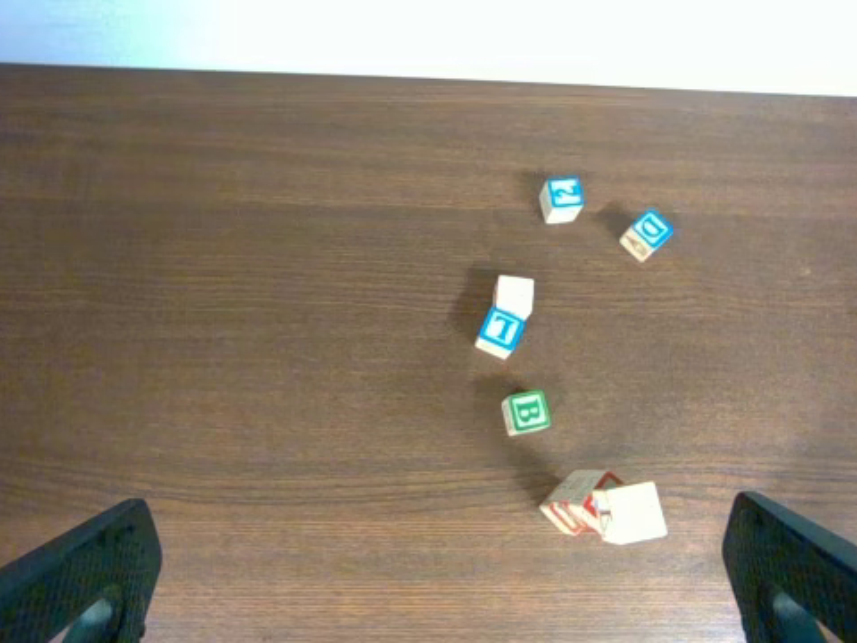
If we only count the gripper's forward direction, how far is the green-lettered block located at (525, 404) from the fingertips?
32.4 cm in the pointing direction.
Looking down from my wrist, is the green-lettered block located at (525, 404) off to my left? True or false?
False.
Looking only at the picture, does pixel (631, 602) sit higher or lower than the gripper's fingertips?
Pixel (631, 602) is lower in the picture.
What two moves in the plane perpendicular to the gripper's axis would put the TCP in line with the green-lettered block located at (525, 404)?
Shift 6.4 cm to the right and 19.5 cm down.
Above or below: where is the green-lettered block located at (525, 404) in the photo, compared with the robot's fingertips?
In the photo, the green-lettered block located at (525, 404) is above the robot's fingertips.
